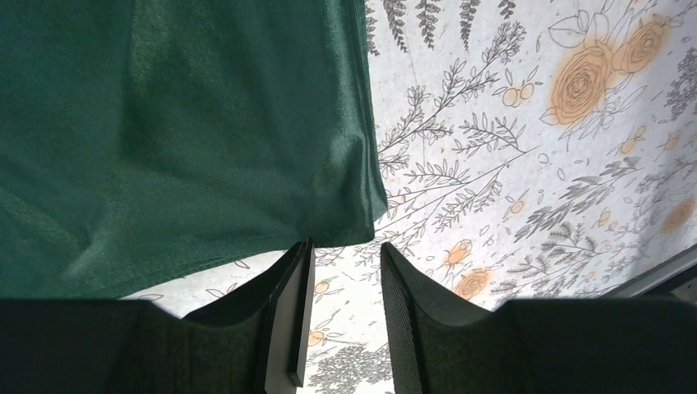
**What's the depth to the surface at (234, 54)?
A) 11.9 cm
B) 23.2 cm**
A

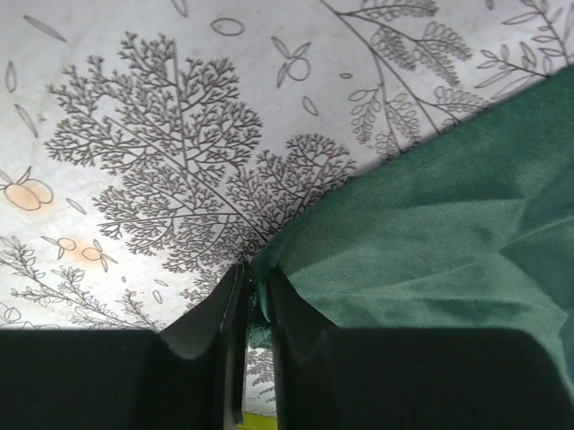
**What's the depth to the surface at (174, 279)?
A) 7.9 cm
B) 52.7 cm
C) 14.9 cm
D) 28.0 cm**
C

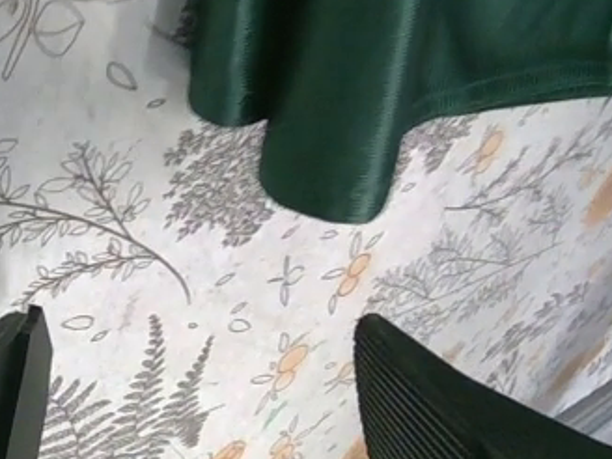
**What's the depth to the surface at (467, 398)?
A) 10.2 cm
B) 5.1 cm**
A

